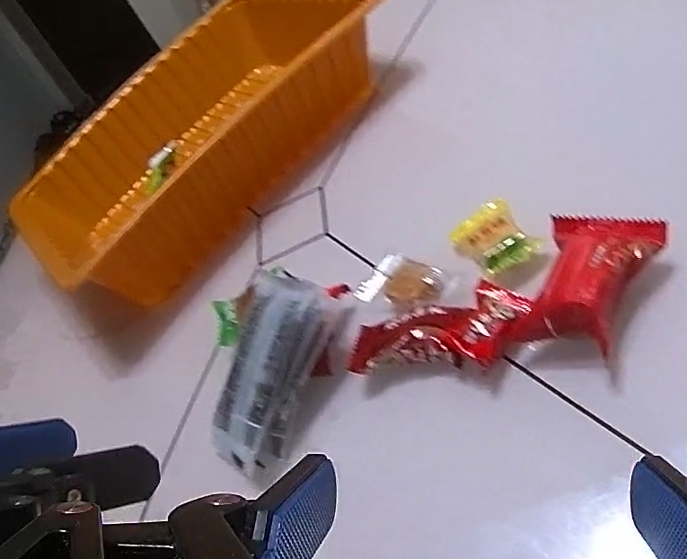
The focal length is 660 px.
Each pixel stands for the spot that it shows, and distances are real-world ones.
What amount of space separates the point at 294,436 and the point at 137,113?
34.6 cm

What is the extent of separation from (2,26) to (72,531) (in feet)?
11.017

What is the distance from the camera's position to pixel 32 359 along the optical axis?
46.7 cm

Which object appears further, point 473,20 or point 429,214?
point 473,20

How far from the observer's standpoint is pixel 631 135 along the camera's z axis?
317 millimetres

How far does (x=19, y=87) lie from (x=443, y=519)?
125.34 inches

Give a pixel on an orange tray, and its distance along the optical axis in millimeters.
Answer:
(314, 81), 415 millimeters

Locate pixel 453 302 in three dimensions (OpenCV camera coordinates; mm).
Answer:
(51, 10, 305)

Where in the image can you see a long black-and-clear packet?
(273,368)

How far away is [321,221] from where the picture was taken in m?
0.391

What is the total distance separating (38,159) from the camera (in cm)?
278.3

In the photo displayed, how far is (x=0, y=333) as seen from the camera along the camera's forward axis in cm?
52.5

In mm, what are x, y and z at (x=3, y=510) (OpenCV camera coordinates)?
(-92, 57, 152)

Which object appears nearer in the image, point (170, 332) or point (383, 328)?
point (383, 328)

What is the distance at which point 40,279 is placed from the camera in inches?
21.33

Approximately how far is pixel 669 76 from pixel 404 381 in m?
0.226

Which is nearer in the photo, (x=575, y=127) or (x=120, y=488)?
(x=120, y=488)

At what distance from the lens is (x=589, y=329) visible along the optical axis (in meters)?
0.234

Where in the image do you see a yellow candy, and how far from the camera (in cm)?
(494,234), 29.9 cm

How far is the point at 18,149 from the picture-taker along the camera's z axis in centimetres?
272.8

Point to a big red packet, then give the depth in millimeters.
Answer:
[589,278], 234 millimeters
